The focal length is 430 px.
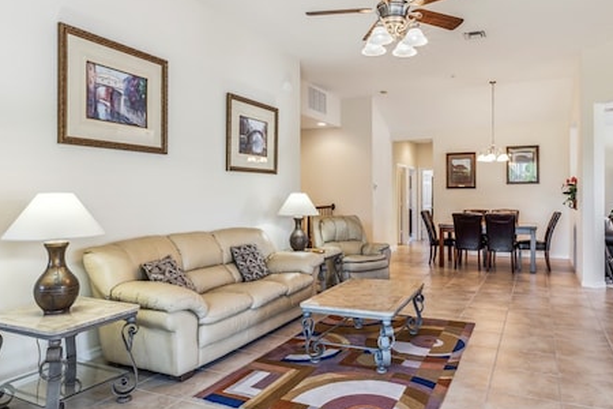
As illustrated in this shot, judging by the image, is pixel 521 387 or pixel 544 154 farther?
pixel 544 154

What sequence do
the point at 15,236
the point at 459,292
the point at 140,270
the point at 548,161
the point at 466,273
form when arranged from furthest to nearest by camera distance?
the point at 548,161
the point at 466,273
the point at 459,292
the point at 140,270
the point at 15,236

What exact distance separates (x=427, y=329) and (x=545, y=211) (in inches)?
231

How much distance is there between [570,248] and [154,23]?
25.3 feet

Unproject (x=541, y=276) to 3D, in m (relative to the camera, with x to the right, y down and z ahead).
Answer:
(3.61, 1.10, 6.35)

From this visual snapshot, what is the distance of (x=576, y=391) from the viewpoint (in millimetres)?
2628

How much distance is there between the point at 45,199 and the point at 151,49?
178cm

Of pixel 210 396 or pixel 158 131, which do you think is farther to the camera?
pixel 158 131

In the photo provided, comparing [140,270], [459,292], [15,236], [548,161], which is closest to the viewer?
[15,236]

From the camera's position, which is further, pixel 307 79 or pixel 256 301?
pixel 307 79

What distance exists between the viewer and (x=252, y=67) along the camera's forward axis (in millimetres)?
5090

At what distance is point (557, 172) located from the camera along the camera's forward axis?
26.8 ft

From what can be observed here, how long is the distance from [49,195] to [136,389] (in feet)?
4.39

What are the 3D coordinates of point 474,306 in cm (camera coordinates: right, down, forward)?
(190, 114, 472)

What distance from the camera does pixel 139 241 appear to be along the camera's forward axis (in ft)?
11.6

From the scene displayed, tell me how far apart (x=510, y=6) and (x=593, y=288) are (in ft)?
12.3

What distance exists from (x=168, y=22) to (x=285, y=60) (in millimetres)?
2002

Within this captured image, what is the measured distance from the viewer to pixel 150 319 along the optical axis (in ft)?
9.67

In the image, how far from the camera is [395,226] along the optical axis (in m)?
10.0

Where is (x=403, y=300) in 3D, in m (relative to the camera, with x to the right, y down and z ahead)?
(0.78, 0.76, 3.39)

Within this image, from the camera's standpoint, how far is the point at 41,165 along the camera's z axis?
3.07 m

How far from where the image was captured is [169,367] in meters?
2.97

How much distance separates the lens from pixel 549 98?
24.8 ft
